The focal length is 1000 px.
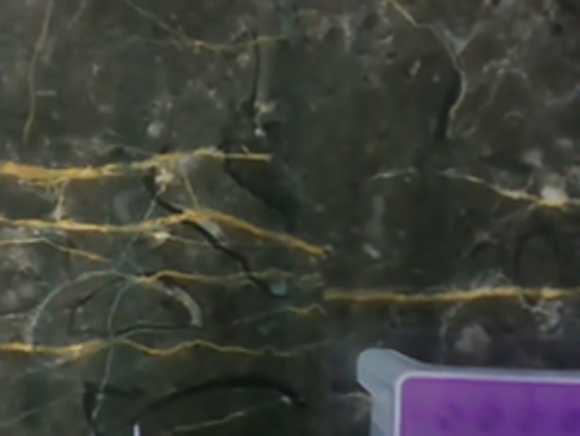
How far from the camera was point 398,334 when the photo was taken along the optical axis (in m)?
0.269

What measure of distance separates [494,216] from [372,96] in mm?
45

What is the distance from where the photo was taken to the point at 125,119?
0.847 feet

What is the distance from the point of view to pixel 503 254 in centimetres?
27.3

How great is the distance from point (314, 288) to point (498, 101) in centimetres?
6.8

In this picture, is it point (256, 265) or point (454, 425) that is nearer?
point (454, 425)

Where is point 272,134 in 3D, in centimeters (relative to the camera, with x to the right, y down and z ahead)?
(-0.5, -2.2, 26.4)

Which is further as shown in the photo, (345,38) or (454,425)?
(345,38)

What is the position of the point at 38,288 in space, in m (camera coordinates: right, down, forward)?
(-0.065, 0.018, 0.255)

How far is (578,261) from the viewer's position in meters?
0.275

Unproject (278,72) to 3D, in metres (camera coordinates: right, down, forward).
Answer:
(-0.003, -0.038, 0.264)

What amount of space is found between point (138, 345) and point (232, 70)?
7.6cm

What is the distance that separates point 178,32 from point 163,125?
0.080 ft

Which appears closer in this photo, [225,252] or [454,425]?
[454,425]

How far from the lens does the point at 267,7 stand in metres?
0.264

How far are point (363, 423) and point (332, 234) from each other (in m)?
0.050

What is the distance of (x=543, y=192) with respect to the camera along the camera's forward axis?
274 millimetres

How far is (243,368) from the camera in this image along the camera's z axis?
0.263 metres

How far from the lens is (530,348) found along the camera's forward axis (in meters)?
0.274

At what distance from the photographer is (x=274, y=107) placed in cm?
26.4

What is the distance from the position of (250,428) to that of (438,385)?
2.35 inches
